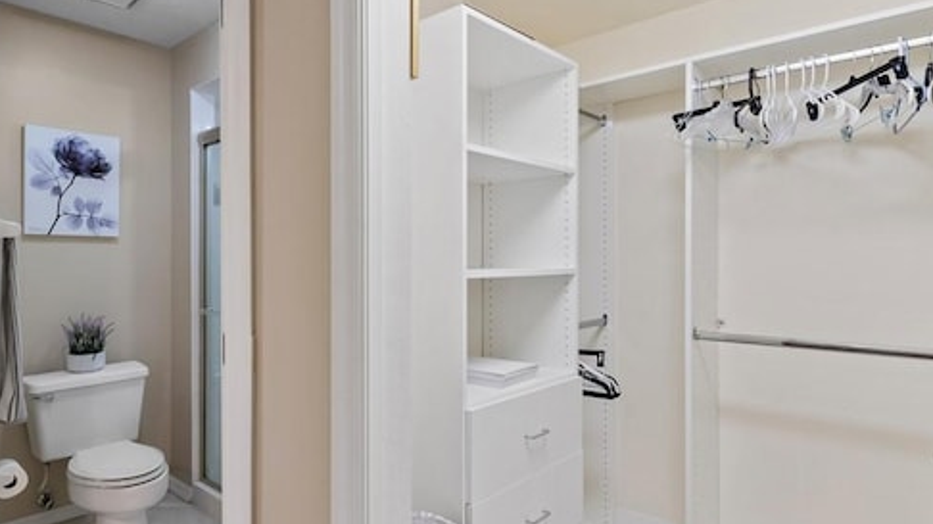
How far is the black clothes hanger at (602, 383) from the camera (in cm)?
221.1
